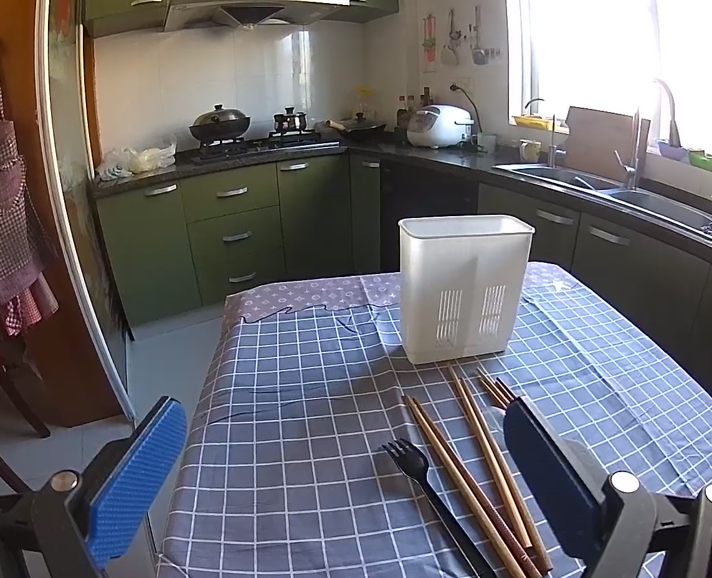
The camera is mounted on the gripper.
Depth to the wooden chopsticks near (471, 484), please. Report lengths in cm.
28.4 centimeters
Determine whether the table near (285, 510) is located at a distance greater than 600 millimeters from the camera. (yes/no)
No
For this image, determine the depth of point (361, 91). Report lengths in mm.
2307 millimeters
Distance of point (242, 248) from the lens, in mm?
1837 millimeters
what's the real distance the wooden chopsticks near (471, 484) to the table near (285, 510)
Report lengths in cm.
15.6 centimeters
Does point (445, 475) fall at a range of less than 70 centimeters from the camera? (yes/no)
Yes
